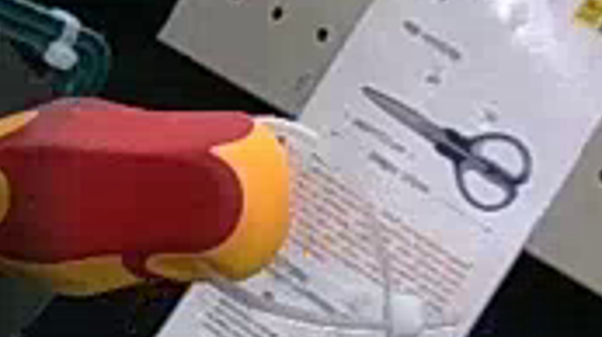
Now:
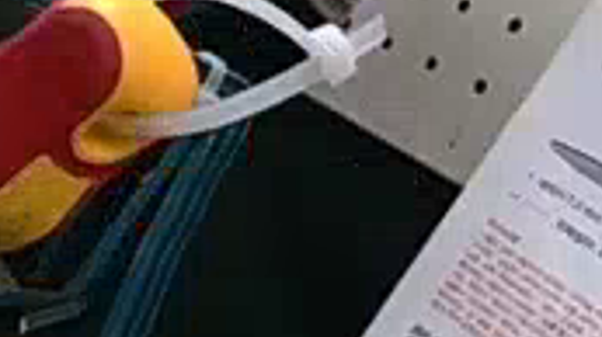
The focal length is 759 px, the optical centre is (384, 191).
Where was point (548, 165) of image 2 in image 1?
[360, 106]
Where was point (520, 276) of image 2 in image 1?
[339, 198]
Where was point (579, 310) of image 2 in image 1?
[386, 224]
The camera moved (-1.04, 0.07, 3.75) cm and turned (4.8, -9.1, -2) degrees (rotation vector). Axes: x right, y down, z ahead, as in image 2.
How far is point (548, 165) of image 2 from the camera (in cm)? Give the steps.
Match in image 1: (360, 106)
Lens distortion: small
With the camera's turn undone = (360, 106) rotated by (-4.8, 9.1, 2) degrees = (483, 171)
Shift in x = 483 - 548 = -65 px
Pixels from centre = 483 - 384 = 99 px
Depth = (focal length · move right - pixels from centre · move ahead) / shift = (759 · (-1.04) - 99 · 3.75) / (-65) = (-789.36 - 371.25) / (-65) = -1160.61 / (-65) = 17.9 cm
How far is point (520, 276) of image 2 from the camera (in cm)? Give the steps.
Match in image 1: (339, 198)
Lens distortion: small
With the camera's turn undone = (339, 198) rotated by (-4.8, 9.1, 2) degrees = (459, 263)
Shift in x = 459 - 520 = -61 px
Pixels from centre = 459 - 384 = 75 px
Depth = (focal length · move right - pixels from centre · move ahead) / shift = (759 · (-1.04) - 75 · 3.75) / (-61) = (-789.36 - 281.25) / (-61) = -1070.61 / (-61) = 17.6 cm
